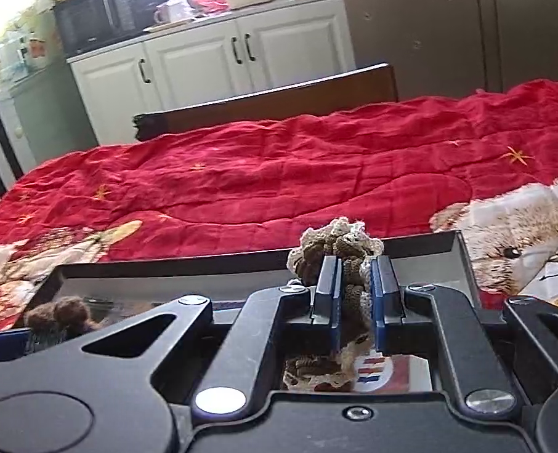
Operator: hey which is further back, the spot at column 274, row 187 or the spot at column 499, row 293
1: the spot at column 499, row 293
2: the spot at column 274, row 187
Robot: 2
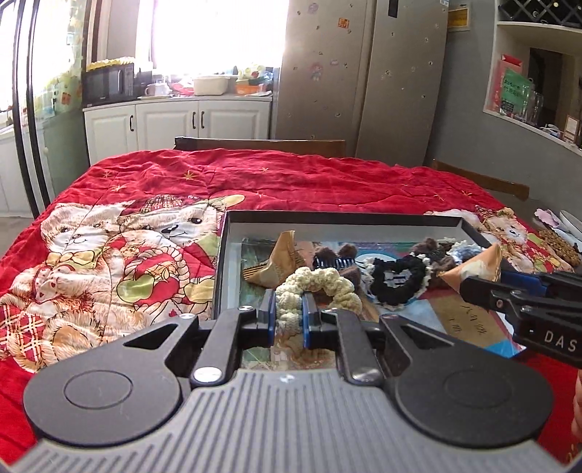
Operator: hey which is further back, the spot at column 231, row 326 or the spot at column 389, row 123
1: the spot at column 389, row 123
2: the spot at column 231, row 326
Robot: 1
